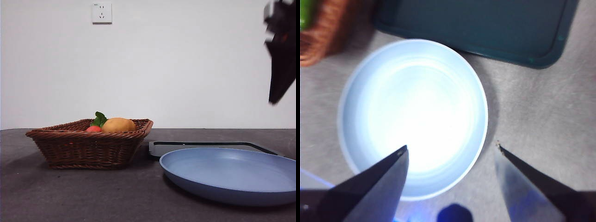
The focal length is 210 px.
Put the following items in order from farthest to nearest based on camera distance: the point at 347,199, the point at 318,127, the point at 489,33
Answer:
the point at 318,127 → the point at 489,33 → the point at 347,199

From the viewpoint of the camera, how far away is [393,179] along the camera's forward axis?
0.334ft

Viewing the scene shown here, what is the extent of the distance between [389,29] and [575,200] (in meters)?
0.301

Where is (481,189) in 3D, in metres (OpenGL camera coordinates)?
(0.037, -0.097, -0.256)

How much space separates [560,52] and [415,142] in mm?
210

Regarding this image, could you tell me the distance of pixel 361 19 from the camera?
1.018 ft

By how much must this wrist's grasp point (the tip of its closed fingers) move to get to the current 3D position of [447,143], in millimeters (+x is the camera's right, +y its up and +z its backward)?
(-6, -17, -135)

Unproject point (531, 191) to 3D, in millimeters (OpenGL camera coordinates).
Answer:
(33, -33, -86)

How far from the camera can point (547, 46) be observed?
0.821 feet

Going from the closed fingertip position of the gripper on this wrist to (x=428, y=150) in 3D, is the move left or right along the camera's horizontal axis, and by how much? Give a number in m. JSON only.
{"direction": "left", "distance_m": 0.030}

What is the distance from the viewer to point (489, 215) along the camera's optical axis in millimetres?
251

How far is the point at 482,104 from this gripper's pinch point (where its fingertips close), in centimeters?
12.6

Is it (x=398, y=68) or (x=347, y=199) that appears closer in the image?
(x=347, y=199)

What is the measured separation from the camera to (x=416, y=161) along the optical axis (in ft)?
0.904

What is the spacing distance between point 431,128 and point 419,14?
158 millimetres

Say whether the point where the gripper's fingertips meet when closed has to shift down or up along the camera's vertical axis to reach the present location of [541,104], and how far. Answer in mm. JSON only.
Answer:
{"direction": "up", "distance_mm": 33}

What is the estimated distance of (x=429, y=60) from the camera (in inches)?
11.09

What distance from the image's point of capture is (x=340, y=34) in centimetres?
28.4

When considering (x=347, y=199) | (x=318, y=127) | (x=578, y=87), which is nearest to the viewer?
(x=347, y=199)

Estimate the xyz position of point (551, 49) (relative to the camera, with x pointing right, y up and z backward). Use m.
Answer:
(0.118, 0.072, -0.248)

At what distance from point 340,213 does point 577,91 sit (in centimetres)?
25.8

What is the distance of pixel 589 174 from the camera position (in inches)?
9.17

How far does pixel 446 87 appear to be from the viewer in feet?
0.901

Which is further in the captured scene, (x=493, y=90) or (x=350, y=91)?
(x=350, y=91)

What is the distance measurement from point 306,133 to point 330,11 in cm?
18.5

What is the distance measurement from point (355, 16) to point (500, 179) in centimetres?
31.2

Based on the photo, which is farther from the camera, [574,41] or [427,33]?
[427,33]
